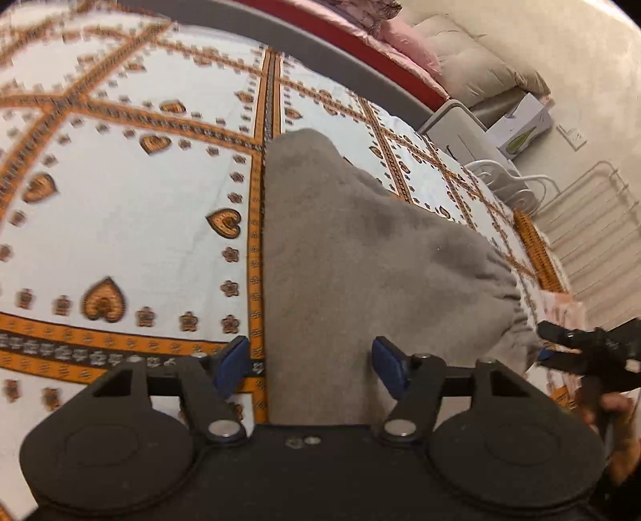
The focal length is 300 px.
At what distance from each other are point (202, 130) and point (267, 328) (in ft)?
0.613

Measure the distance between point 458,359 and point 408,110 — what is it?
3.993ft

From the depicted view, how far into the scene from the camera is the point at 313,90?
0.417 m

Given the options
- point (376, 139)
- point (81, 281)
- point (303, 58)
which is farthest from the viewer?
point (303, 58)

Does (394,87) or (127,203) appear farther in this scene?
(394,87)

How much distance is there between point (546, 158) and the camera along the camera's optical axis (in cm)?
100.9

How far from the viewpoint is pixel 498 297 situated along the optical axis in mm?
271

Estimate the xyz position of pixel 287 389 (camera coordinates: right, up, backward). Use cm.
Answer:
(-1.4, -6.1, -14.6)

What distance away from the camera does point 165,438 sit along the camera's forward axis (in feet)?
0.169

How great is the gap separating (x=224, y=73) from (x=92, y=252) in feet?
0.973

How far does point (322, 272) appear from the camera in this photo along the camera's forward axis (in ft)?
0.568

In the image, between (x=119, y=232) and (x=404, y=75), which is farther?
(x=404, y=75)

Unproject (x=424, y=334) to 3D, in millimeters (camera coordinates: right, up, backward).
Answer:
(79, -44, -200)

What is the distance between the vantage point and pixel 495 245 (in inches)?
21.35

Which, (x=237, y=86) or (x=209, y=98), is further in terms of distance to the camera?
(x=237, y=86)

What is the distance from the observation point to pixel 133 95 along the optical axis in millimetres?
207

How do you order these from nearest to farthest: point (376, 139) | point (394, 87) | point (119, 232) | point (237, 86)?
point (119, 232) < point (237, 86) < point (376, 139) < point (394, 87)

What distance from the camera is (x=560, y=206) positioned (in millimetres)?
951

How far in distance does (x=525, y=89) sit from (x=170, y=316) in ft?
5.497

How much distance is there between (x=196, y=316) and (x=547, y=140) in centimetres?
159.1

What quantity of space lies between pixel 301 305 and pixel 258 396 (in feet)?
0.187

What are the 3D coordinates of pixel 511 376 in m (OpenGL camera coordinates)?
(0.065, -0.034, -0.078)

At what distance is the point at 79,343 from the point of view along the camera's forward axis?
11.3 cm
